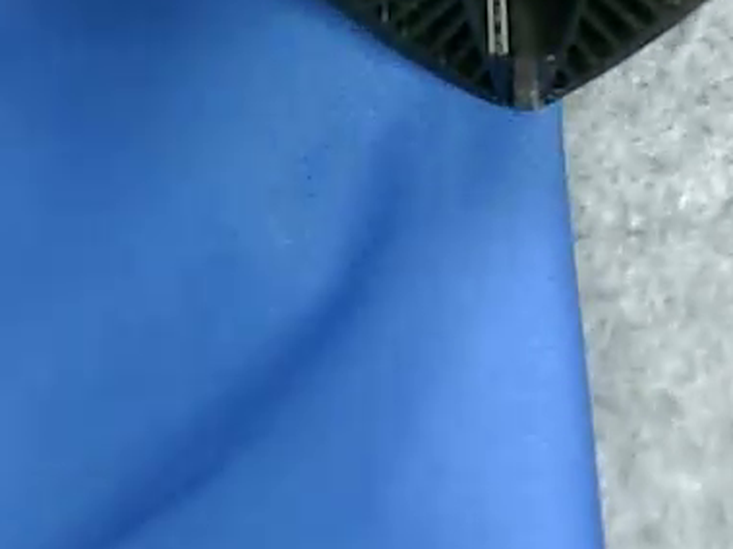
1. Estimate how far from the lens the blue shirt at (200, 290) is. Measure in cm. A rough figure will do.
13 cm
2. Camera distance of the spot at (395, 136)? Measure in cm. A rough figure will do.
13 cm
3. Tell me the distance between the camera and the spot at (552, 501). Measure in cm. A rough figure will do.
12 cm
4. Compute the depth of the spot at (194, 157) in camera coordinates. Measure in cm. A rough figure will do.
13 cm
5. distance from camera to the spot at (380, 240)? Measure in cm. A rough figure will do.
13 cm
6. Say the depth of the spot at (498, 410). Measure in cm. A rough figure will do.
12 cm
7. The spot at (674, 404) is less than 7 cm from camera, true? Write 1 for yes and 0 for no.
0
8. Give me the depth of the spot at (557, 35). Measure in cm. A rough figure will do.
11 cm
